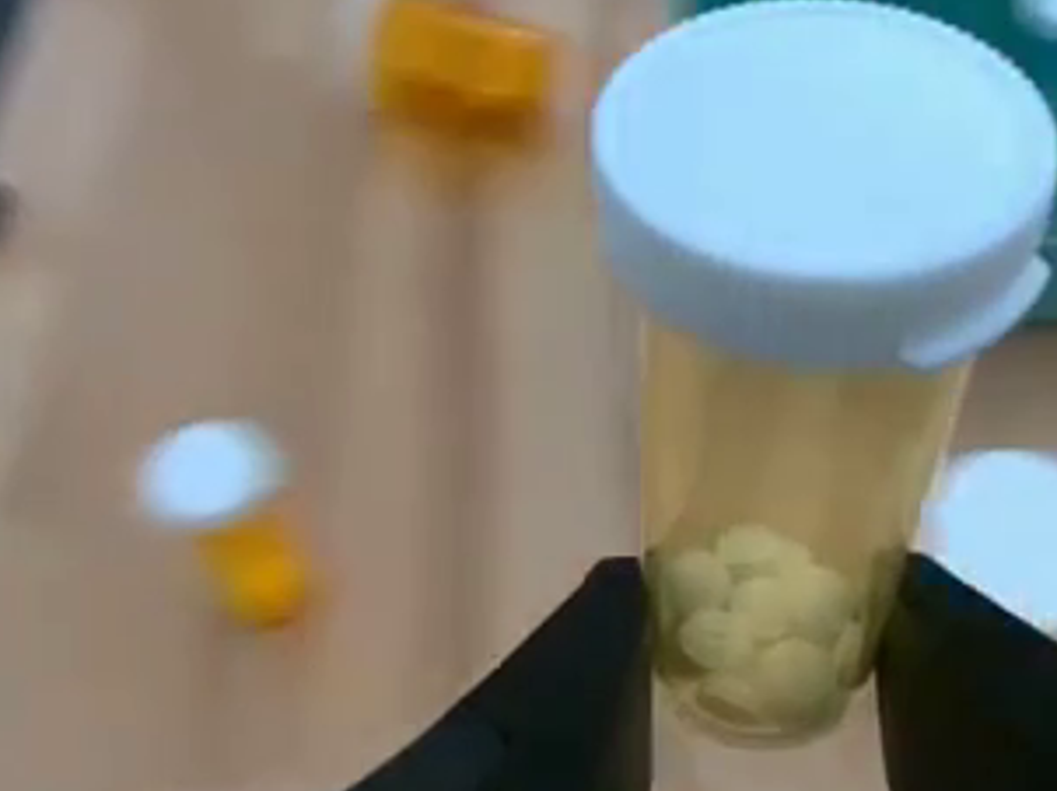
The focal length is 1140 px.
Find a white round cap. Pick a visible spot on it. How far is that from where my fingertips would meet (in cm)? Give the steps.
Where the fingertips would meet: at (756, 601), depth ≈ 10.9 cm
White round cap: at (824, 134), depth ≈ 6.1 cm
Forward = object depth − fingertip depth = 6.1 − 10.9 = -4.8 cm
Right of the fingertips ≈ -0.1 cm
Down from the fingertips ≈ -3.3 cm
Straight-line distance = √(forward² + right² + down²) = √((-4.8)² + (-0.1)² + (-3.3)²) = 5.8 cm
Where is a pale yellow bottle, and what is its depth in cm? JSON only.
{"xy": [215, 470], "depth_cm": 25.3}
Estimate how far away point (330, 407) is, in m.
0.34
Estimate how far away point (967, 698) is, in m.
0.08
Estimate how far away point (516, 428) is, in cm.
33.4
